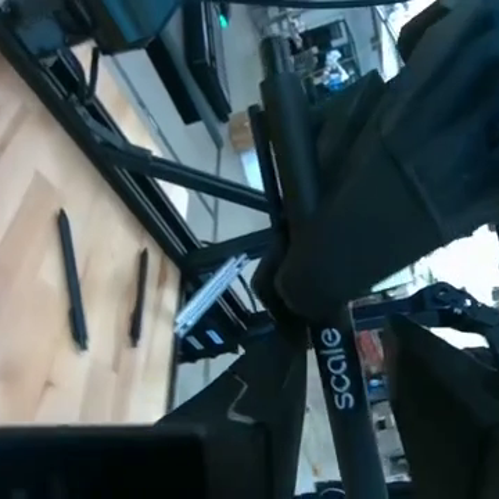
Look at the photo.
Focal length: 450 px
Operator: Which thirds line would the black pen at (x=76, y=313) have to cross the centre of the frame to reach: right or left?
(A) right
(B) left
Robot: A
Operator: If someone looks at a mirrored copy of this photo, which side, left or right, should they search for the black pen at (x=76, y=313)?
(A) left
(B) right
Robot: B
